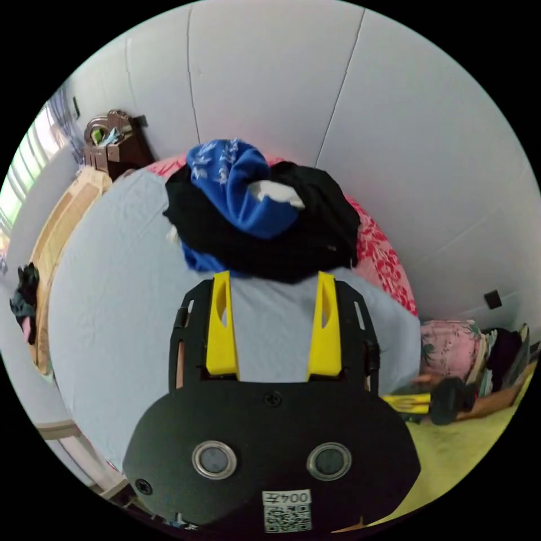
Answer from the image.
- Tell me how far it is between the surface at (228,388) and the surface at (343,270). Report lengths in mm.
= 379
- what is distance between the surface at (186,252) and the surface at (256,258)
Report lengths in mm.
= 139
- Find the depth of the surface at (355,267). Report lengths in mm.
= 383
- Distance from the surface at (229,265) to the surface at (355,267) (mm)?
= 314
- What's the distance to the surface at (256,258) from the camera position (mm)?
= 283
